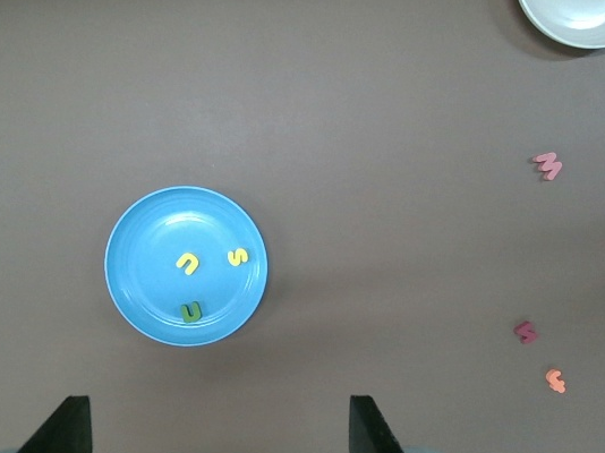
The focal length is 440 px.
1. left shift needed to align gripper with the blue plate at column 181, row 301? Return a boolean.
True
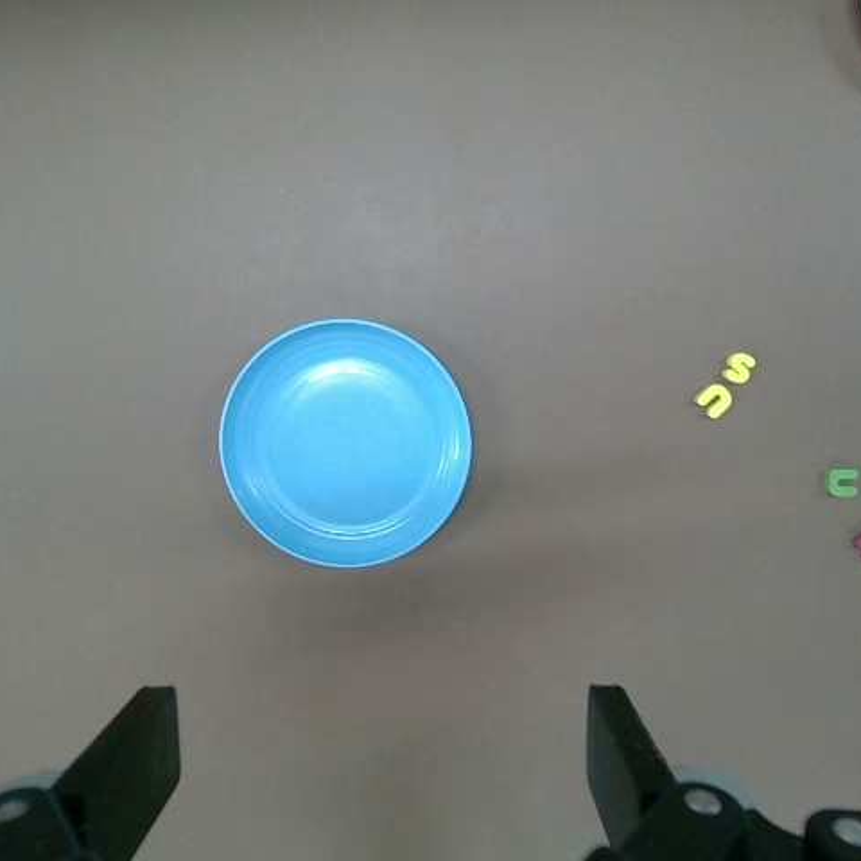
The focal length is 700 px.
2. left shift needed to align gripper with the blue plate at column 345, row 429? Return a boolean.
True
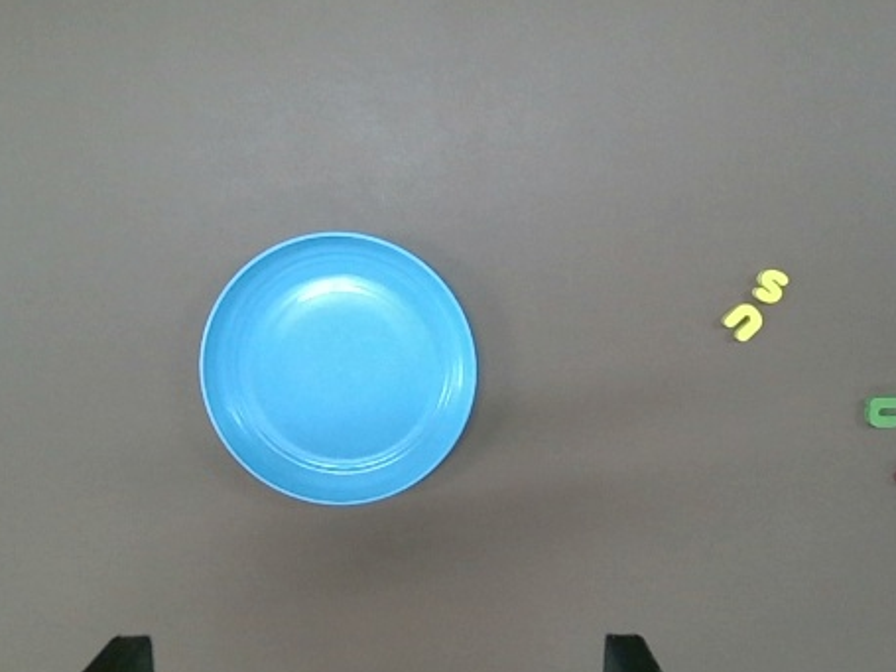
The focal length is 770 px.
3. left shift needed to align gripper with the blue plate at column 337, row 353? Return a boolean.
True
